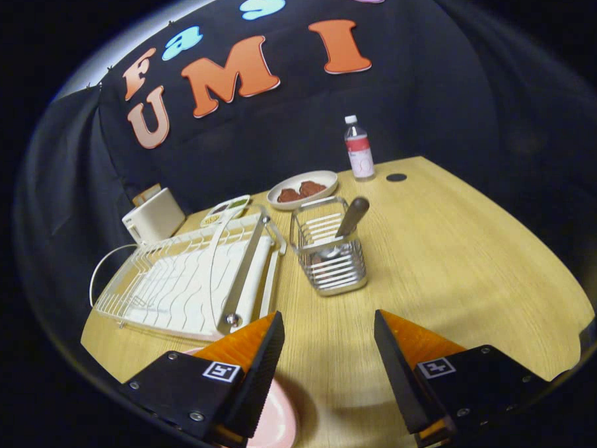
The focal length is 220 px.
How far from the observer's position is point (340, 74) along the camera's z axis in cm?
48.7

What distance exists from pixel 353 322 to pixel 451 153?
0.70 metres

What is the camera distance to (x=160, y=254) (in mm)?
532

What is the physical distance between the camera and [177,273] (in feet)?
1.33

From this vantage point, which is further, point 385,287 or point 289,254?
point 289,254

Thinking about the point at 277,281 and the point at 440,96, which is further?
the point at 440,96

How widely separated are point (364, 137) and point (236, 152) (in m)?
0.45

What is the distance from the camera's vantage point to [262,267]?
31.5 centimetres

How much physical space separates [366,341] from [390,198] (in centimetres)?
32.5

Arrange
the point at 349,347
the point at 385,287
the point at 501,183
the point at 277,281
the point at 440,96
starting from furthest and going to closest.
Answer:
the point at 501,183
the point at 440,96
the point at 277,281
the point at 385,287
the point at 349,347

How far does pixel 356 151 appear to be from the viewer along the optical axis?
1.548ft

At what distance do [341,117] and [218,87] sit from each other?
0.43 metres

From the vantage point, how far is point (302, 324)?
0.23 meters

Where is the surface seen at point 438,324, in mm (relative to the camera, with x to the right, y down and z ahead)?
(135, 116, 159)

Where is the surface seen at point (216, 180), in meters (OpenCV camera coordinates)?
(-0.318, -0.188, 0.774)

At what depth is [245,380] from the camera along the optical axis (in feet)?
0.21

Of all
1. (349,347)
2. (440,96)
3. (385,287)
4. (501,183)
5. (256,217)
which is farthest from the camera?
(501,183)

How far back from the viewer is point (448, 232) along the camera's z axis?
265 millimetres

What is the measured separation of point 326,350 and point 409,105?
72.7cm

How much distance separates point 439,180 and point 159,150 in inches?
38.80

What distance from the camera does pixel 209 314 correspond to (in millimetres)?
159

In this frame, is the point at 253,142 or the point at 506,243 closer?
the point at 506,243

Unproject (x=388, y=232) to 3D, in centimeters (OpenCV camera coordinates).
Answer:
(14.1, 1.5, 31.9)
